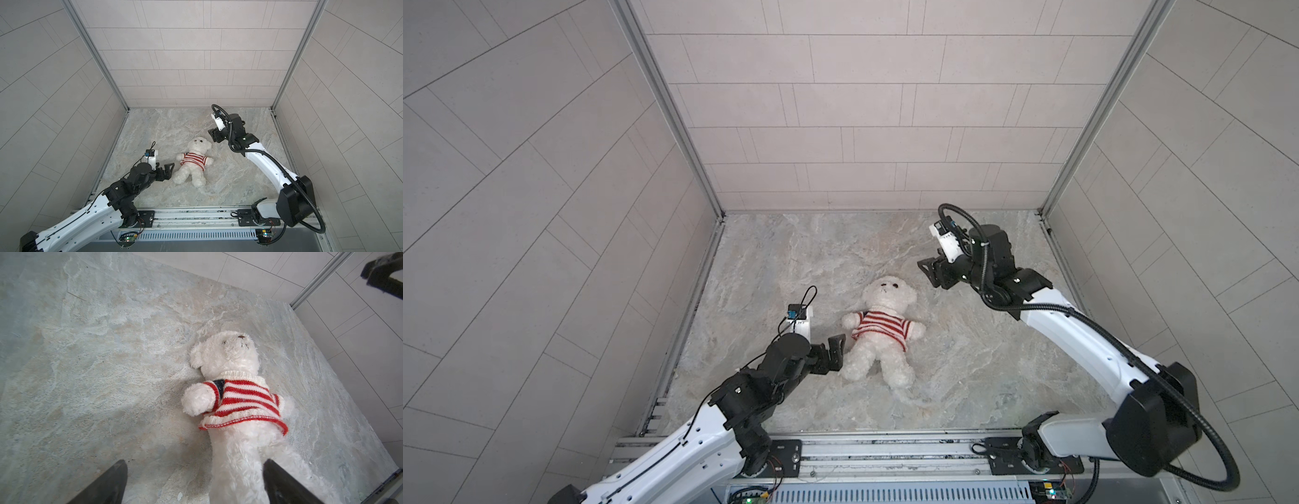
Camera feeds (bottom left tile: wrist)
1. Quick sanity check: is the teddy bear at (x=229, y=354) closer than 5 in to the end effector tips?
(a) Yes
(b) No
(b)
